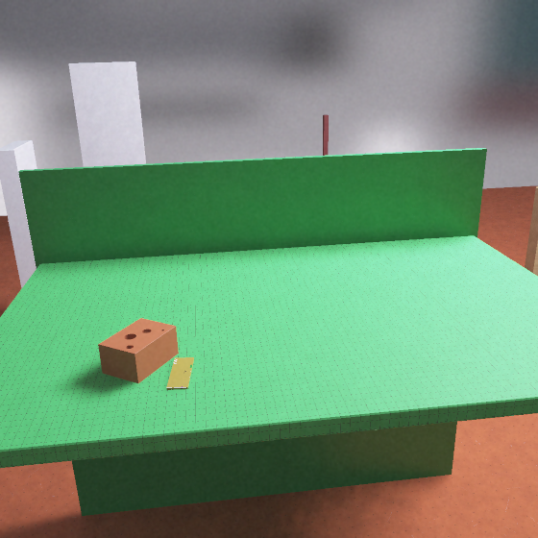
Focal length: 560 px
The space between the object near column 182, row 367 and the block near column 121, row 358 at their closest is 0.8 cm.
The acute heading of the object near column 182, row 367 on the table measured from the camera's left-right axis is 89 degrees.
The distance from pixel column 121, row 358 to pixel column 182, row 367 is 10.1 cm.
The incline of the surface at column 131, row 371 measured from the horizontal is 90 degrees.
